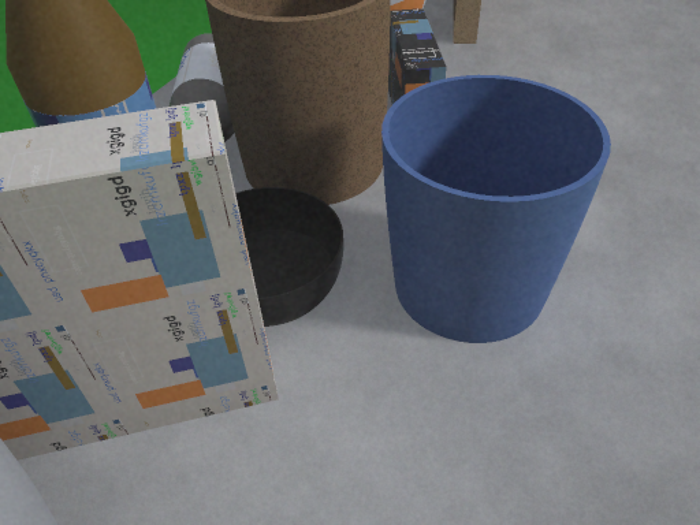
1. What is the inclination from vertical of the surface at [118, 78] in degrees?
0
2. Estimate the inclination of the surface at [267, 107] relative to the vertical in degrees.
1
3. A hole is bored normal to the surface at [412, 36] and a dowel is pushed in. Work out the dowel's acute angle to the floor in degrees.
90
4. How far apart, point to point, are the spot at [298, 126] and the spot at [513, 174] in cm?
11
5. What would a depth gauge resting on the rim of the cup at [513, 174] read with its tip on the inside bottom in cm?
9
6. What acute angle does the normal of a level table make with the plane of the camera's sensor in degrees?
45
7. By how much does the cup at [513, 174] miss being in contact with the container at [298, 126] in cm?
5
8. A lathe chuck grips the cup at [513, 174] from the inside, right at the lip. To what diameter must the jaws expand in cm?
9
